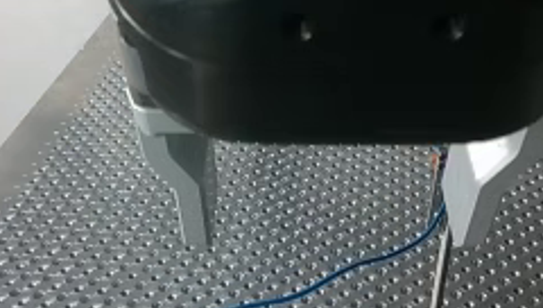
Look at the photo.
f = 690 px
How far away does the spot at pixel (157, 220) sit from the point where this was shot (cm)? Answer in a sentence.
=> The spot at pixel (157, 220) lies at roughly 64.1 cm from the camera.
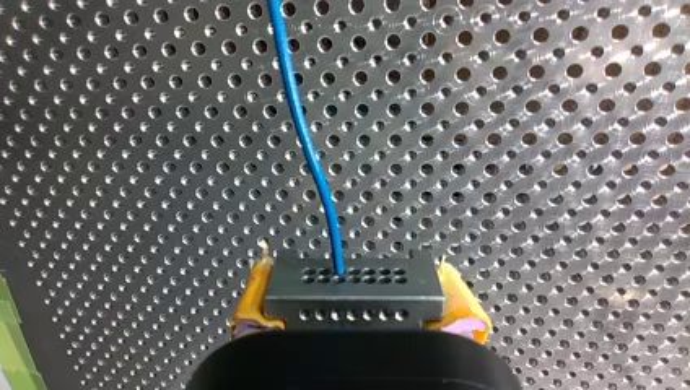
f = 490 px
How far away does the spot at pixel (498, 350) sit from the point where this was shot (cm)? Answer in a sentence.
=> The spot at pixel (498, 350) lies at roughly 37.6 cm from the camera.
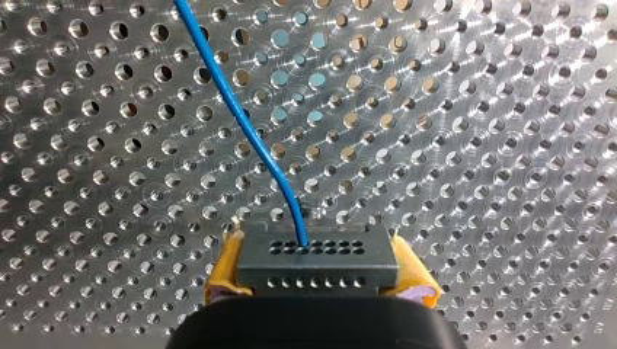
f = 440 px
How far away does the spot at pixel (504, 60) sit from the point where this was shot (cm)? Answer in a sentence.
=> The spot at pixel (504, 60) lies at roughly 23.1 cm from the camera.
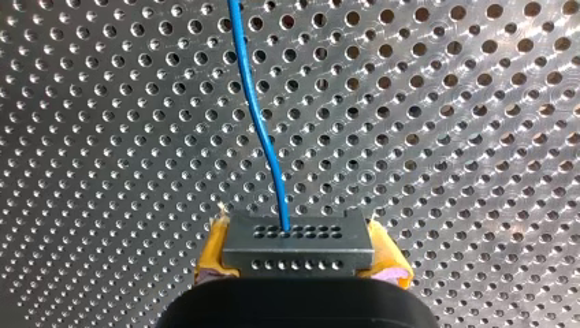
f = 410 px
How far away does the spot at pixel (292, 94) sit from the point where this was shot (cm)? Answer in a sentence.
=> The spot at pixel (292, 94) lies at roughly 28.0 cm from the camera.
